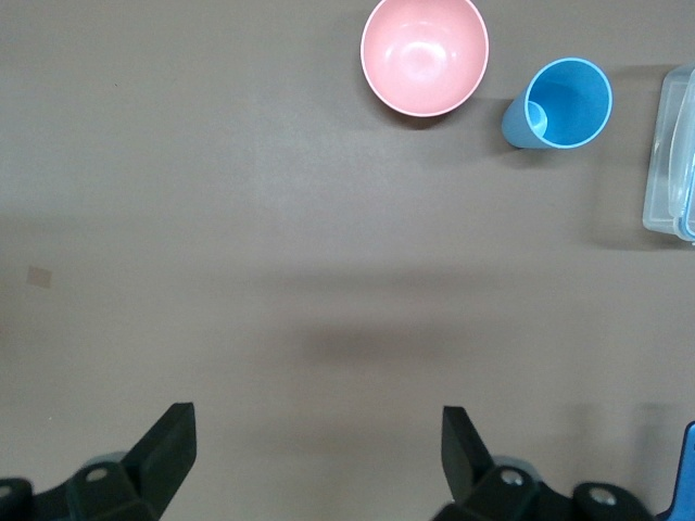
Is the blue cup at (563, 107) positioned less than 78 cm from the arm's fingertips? yes
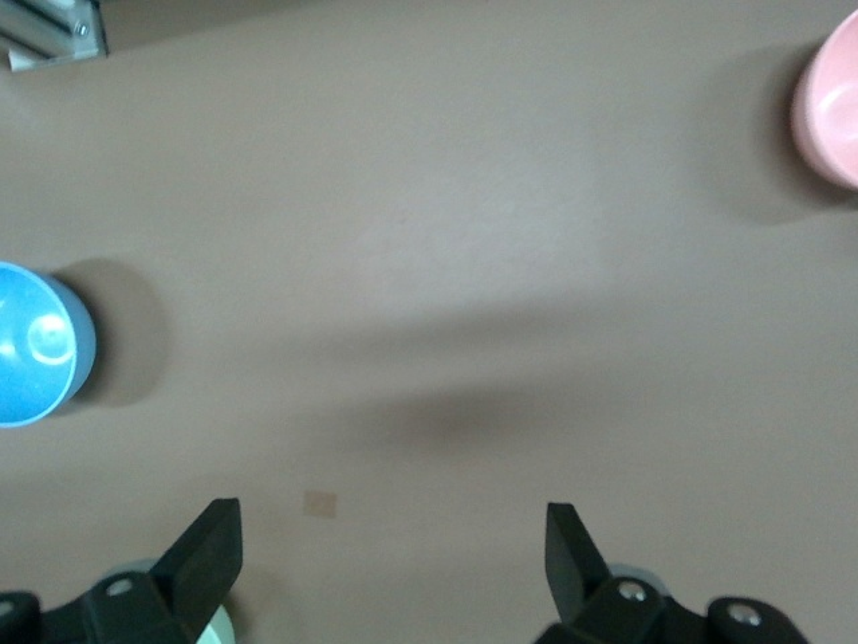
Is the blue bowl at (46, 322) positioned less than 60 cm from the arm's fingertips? yes
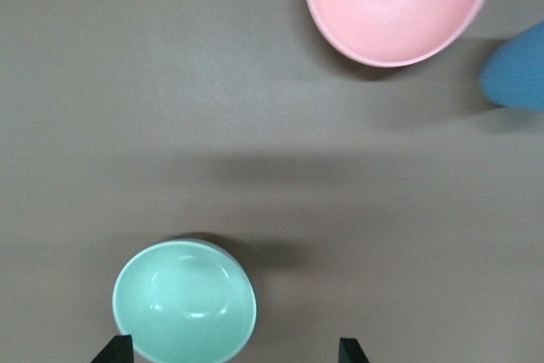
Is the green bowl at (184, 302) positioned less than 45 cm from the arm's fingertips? yes
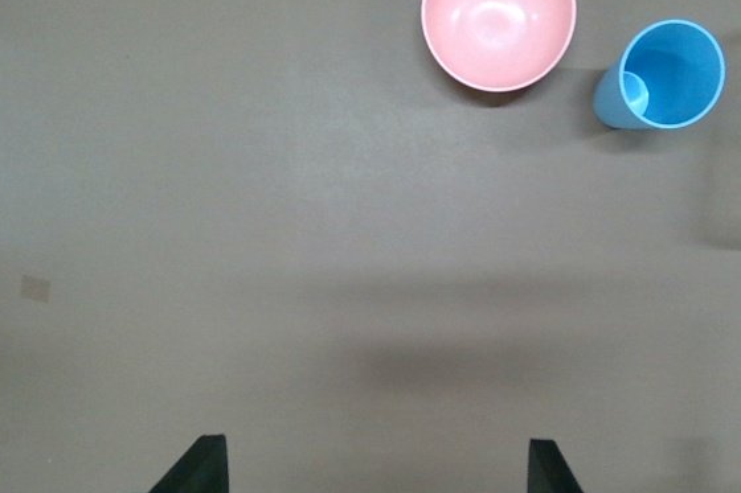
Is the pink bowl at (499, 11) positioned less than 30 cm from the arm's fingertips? no
